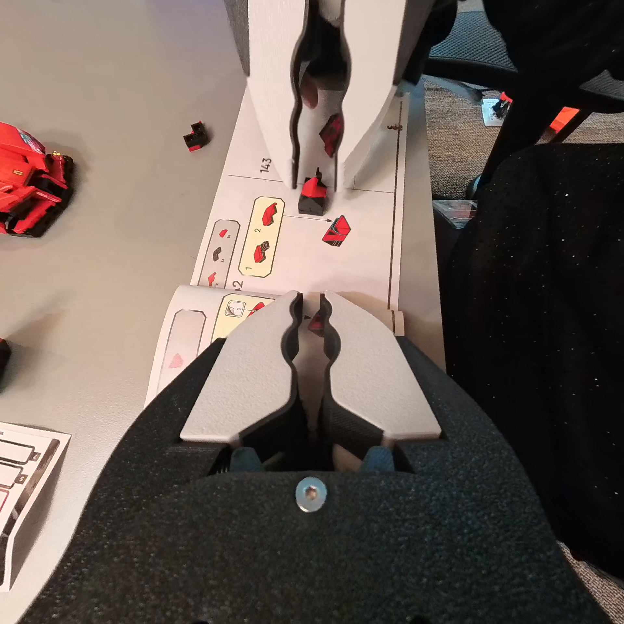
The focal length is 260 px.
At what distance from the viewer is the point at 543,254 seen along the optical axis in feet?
0.612

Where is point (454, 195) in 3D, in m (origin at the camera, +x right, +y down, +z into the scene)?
(0.556, -0.453, 1.022)

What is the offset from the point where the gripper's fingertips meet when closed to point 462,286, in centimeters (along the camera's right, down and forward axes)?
(11.8, -1.1, 6.1)

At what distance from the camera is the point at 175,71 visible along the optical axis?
21.4 cm

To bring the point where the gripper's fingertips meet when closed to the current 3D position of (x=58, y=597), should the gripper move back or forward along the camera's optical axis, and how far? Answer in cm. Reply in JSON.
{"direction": "back", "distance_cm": 10.3}

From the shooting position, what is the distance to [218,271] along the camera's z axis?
0.161 m

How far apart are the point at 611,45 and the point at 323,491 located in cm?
35.3

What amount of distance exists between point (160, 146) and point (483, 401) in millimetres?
289

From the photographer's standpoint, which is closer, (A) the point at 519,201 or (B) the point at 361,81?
(B) the point at 361,81

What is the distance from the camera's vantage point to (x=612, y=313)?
152mm

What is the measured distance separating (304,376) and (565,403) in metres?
0.156

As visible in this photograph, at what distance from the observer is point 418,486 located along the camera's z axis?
51mm

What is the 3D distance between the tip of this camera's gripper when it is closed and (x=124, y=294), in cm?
11.3

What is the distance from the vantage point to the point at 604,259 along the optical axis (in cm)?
16.4

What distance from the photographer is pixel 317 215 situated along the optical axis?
0.172 meters

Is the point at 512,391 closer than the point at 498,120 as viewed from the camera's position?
Yes

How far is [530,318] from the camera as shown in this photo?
176 millimetres

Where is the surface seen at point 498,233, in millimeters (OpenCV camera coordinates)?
(147, -62, 207)

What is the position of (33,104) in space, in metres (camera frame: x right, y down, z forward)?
(-0.216, -0.161, 0.203)

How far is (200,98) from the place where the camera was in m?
0.205

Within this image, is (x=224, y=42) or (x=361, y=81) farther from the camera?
(x=224, y=42)

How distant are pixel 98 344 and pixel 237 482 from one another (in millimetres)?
145

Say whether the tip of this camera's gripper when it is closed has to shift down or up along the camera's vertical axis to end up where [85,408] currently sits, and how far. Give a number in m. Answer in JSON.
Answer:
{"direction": "down", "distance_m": 0.060}

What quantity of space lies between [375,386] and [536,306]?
168 millimetres

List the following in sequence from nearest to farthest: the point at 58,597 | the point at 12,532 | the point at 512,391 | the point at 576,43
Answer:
the point at 58,597 < the point at 12,532 < the point at 512,391 < the point at 576,43

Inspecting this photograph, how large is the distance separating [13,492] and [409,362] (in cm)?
18.9

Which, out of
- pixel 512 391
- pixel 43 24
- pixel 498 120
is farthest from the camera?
pixel 498 120
